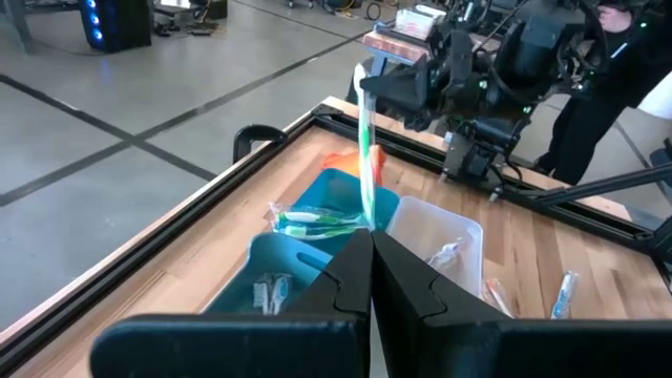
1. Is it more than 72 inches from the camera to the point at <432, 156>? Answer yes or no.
no
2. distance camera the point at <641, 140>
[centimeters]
The depth is 380.4 centimeters.
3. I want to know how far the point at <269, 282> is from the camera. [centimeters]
About 40.6 centimeters.
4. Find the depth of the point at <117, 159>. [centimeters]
The point at <117, 159> sits about 185.2 centimeters away.
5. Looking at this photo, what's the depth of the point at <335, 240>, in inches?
18.5 inches, roughly.
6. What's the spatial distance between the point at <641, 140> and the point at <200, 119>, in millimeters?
4622 millimeters
